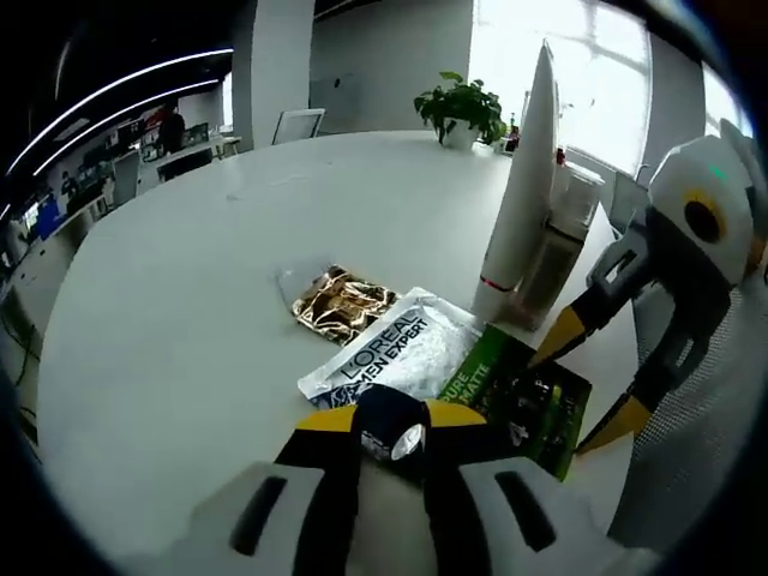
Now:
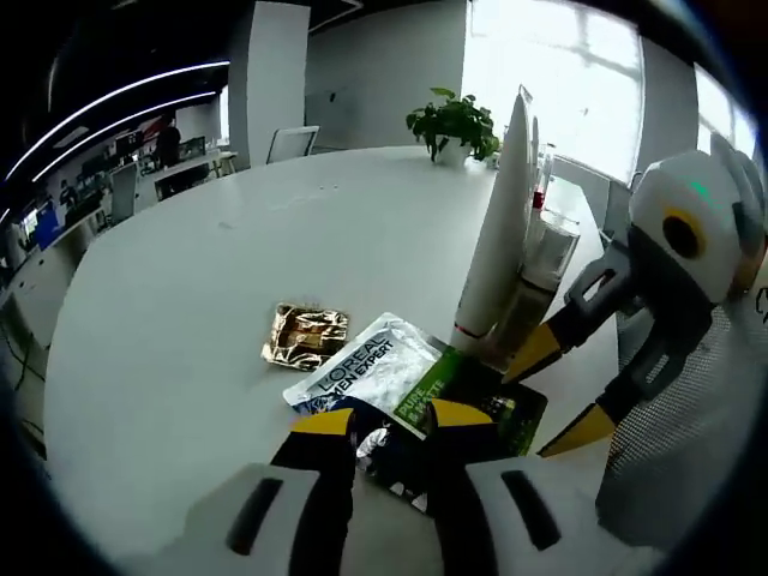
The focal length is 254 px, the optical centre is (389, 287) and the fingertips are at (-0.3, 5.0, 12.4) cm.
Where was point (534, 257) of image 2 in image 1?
[560, 207]
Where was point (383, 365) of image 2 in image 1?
[417, 346]
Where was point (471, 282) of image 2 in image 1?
[497, 236]
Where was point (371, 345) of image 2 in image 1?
[402, 323]
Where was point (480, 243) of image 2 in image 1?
[506, 197]
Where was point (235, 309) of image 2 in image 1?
[245, 277]
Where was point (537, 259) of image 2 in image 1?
[563, 209]
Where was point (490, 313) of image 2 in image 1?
[518, 264]
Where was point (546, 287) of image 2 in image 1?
[573, 234]
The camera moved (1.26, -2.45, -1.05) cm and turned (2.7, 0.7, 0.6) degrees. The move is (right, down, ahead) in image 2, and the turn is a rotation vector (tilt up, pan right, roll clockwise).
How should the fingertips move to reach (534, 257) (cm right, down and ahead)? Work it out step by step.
Same point in image 1: (560, 207)
Lens distortion: too large to triangulate
Depth ≈ 13.1 cm
Right of the camera ≈ 8.5 cm
Down from the camera ≈ -1.8 cm
From the fingertips = (right, down, depth) − fingertips = (8.5, -1.8, 13.1) − (-0.3, 5.0, 12.4) = (8.8, -6.8, 0.7) cm
Would closing now pinch that exact spot? no
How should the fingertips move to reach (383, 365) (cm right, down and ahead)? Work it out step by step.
Same point in image 1: (417, 346)
Lens distortion: too large to triangulate
Depth ≈ 18.2 cm
Right of the camera ≈ -0.4 cm
Down from the camera ≈ 5.8 cm
From the fingertips = (right, down, depth) − fingertips = (-0.4, 5.8, 18.2) − (-0.3, 5.0, 12.4) = (-0.1, 0.8, 5.8) cm
Would closing now pinch that exact spot? no
